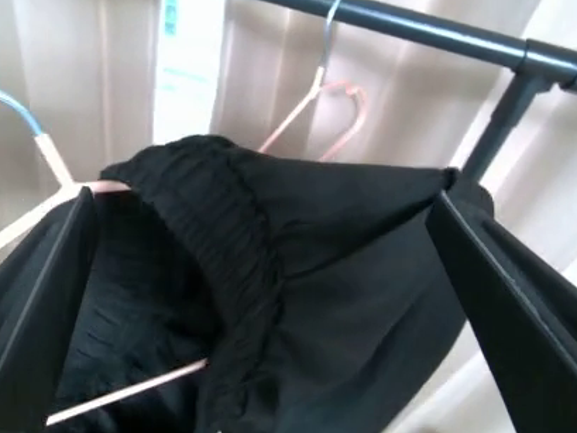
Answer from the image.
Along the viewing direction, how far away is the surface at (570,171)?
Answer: 66.2 cm
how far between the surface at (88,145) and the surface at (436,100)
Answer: 53.2 cm
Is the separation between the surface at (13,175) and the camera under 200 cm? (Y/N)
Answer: Y
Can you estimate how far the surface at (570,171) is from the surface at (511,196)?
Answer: 8.0 cm
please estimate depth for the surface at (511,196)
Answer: 71.4 cm
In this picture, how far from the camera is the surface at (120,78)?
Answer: 63.3 cm
